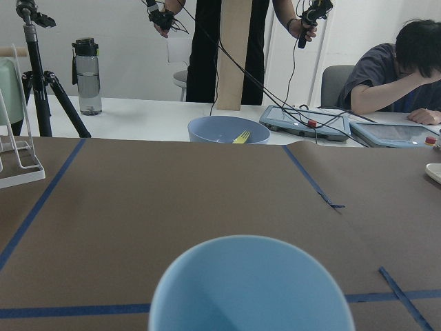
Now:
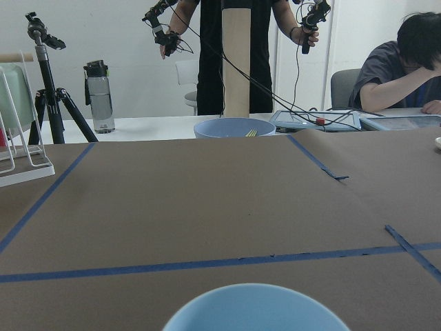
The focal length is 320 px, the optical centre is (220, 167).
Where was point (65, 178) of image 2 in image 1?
[56, 184]
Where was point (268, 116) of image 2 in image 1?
[259, 110]
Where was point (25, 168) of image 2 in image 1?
[14, 169]
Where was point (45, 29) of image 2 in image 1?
[36, 7]
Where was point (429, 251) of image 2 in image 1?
[420, 300]
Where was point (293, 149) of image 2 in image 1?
[289, 164]
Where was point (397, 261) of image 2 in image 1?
[390, 311]
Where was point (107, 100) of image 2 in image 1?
[95, 80]
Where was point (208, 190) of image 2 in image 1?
[206, 211]
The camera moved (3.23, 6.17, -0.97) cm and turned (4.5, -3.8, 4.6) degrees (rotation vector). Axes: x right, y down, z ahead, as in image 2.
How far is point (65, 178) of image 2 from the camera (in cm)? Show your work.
Match in image 1: (56, 184)
Lens distortion: small
Without the rotation = (56, 184) rotated by (-4.5, 3.8, -4.6) degrees = (83, 220)
Shift in y = 220 - 178 = 42 px
Pixels from centre = 220 - 167 = 53 px
Depth = (focal length · move down - pixels from centre · move ahead) / shift = (320 · 6.17 - 53 · (-0.97)) / 42 = (1974.4 - (-51.41)) / 42 = 2025.81 / 42 = 48.2 cm
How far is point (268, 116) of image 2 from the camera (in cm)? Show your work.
Match in image 1: (259, 110)
Lens distortion: small
Without the rotation = (259, 110) rotated by (-4.5, 3.8, -4.6) degrees = (276, 131)
Shift in y = 131 - 116 = 15 px
Pixels from centre = 131 - 167 = -36 px
Depth = (focal length · move down - pixels from centre · move ahead) / shift = (320 · 6.17 - (-36) · (-0.97)) / 15 = (1974.4 - 34.92) / 15 = 1939.48 / 15 = 129.3 cm
